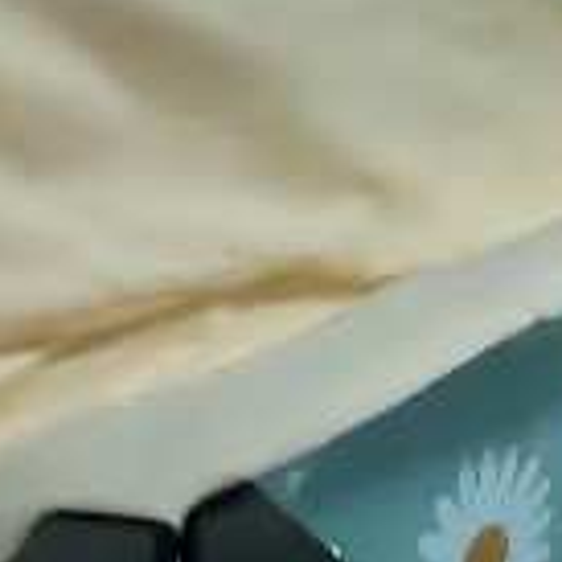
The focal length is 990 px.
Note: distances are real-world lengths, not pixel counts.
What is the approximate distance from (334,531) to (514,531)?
0.136m

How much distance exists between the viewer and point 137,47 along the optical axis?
12.75 inches

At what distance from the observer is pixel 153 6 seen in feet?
1.062

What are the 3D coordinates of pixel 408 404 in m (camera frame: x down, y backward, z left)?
(0.056, -0.450, -0.057)

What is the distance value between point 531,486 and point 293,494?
173 mm

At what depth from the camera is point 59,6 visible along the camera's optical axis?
0.995 feet

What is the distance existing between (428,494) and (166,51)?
0.815 feet

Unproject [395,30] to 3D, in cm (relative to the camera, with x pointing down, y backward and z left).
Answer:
(-9.8, -39.8, -4.5)

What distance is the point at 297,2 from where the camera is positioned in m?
0.363

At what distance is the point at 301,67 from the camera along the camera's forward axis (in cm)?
36.7

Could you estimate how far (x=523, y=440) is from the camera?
1.684 feet

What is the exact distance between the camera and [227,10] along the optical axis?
1.122 ft

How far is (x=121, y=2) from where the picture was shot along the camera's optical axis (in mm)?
316

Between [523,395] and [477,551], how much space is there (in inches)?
3.22

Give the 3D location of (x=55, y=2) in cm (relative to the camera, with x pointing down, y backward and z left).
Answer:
(-8.6, -30.2, 6.9)

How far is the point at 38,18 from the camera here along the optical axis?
30.0 cm
